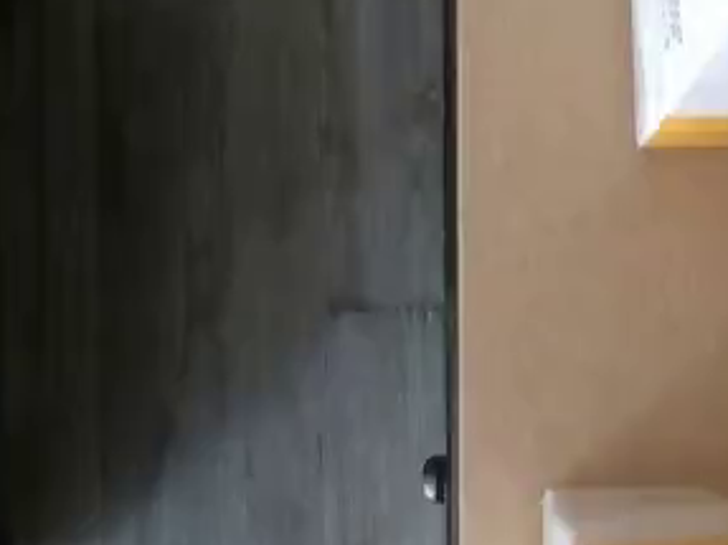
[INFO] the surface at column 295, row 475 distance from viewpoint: 95.5 cm
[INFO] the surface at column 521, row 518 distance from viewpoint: 24.1 cm
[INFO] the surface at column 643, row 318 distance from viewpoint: 24.3 cm
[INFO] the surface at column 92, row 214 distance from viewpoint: 97.9 cm
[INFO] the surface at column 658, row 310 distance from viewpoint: 24.3 cm
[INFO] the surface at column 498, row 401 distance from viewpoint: 24.3 cm
